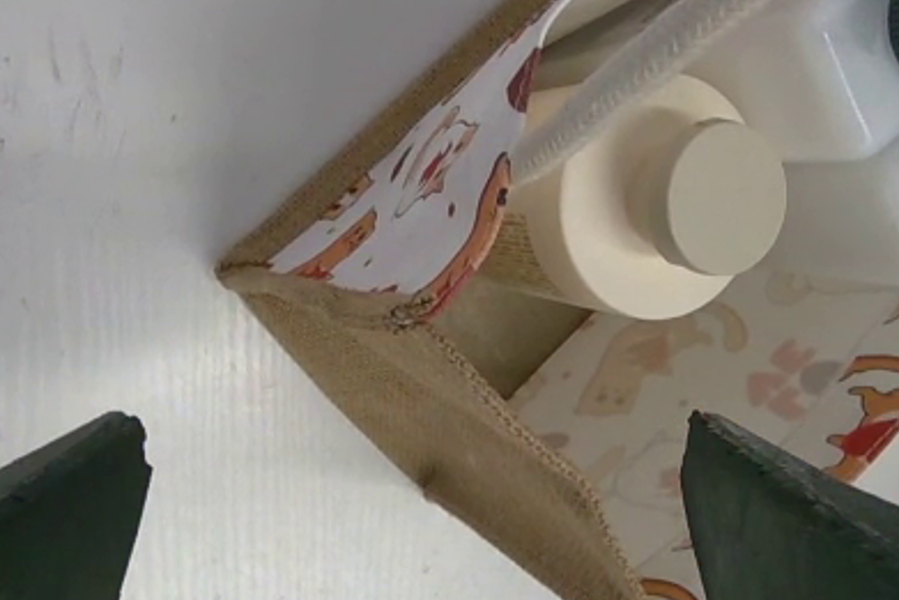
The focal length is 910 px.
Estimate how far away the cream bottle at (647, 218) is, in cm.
24.0
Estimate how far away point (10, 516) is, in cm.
10.0
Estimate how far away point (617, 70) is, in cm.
16.5
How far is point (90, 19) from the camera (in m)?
0.303
